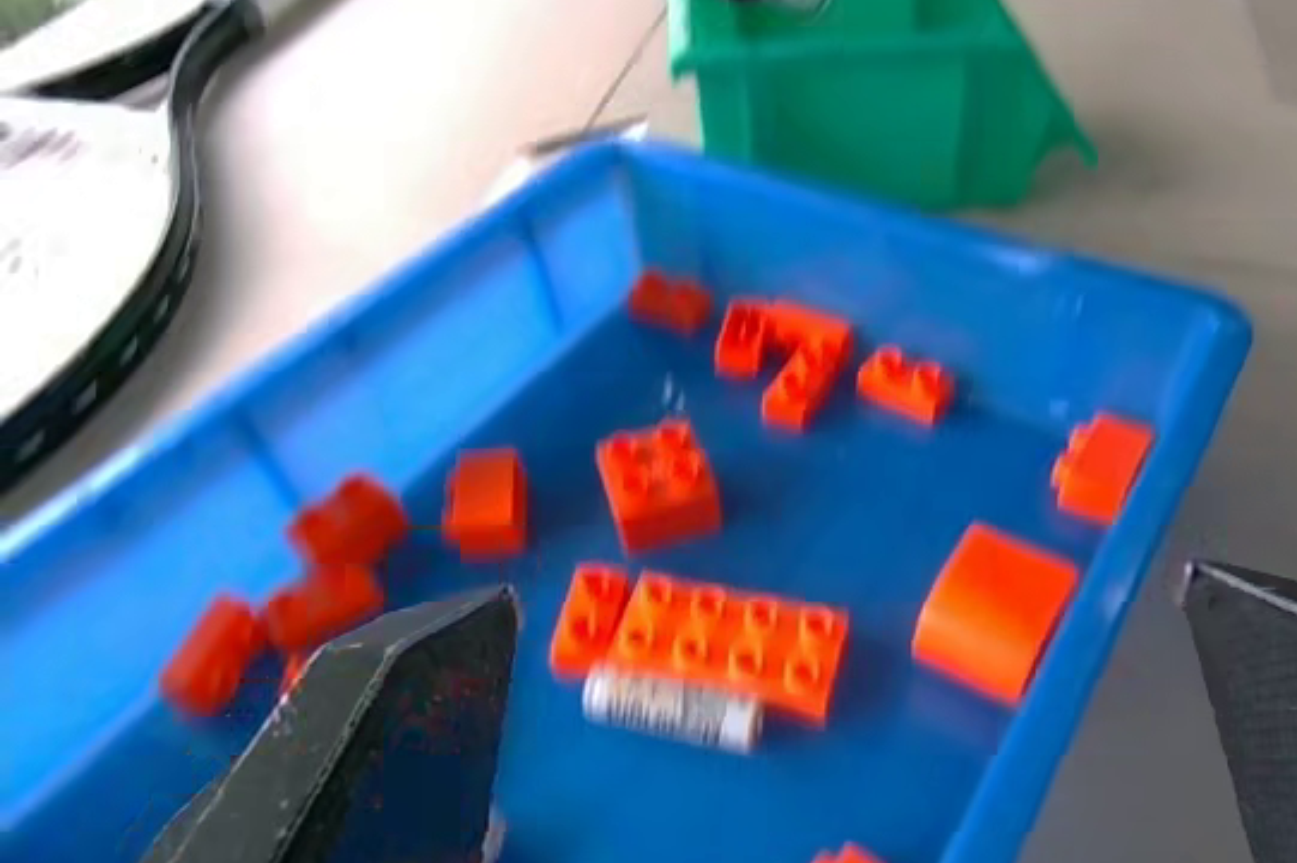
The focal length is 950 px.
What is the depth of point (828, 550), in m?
0.262
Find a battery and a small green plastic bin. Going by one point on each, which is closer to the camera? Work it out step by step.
Battery: pixel (674, 708), depth ≈ 22.1 cm
Small green plastic bin: pixel (801, 82), depth ≈ 32.9 cm
Comparison: 22.1 < 32.9
Answer: battery
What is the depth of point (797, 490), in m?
0.277
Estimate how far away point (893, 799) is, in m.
0.217
